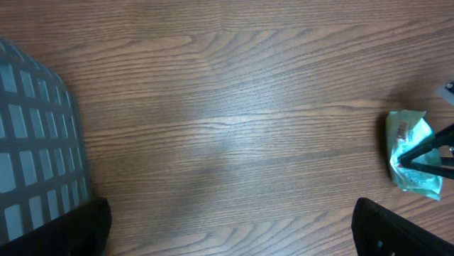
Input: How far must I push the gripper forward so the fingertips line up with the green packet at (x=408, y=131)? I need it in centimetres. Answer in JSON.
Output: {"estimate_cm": 22.5}
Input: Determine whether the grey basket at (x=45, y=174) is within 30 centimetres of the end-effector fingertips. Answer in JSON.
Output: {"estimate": true}
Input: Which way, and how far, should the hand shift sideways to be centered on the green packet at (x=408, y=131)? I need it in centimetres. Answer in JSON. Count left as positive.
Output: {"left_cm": -26.2}
